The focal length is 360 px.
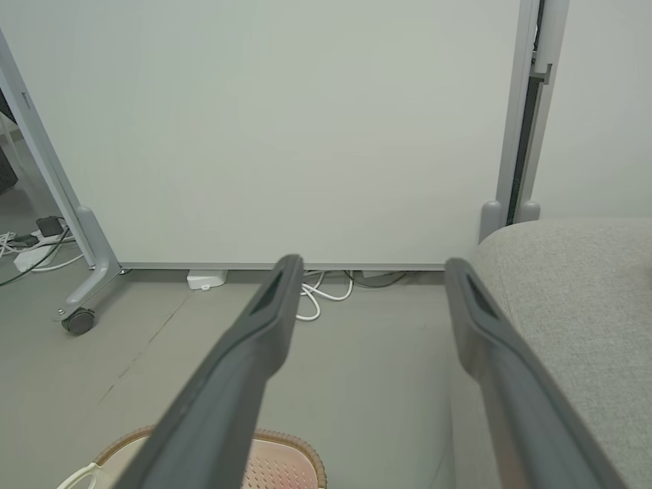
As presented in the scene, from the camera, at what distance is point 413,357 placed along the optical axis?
0.705 metres

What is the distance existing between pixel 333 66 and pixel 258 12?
14.9cm

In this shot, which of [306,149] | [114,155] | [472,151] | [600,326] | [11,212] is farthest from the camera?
[11,212]

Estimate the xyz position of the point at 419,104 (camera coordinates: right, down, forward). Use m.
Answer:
(0.170, -0.257, 0.647)

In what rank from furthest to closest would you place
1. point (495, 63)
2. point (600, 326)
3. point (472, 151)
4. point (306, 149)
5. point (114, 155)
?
1. point (114, 155)
2. point (306, 149)
3. point (472, 151)
4. point (495, 63)
5. point (600, 326)

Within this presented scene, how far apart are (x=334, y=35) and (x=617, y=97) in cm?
50.5

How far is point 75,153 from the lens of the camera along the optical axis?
2.821ft

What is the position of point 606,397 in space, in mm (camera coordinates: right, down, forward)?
(188, 104, 215)

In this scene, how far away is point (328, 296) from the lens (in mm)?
897

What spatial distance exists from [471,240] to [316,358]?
0.421 m

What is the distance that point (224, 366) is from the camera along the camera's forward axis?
0.240 ft

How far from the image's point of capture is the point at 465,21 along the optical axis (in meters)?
0.563

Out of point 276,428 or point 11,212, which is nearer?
point 276,428

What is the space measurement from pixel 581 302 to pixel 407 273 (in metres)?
0.646

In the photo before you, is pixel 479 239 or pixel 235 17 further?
pixel 479 239

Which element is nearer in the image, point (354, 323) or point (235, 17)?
point (235, 17)

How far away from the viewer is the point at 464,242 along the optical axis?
780mm

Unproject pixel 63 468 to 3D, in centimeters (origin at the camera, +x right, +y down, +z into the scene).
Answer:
(-42.9, 36.6, 62.2)

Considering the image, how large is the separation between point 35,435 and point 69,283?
20.91 inches

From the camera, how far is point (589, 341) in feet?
0.828

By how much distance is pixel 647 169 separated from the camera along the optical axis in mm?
603

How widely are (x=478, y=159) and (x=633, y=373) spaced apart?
0.530m

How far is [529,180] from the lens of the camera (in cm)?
67.5
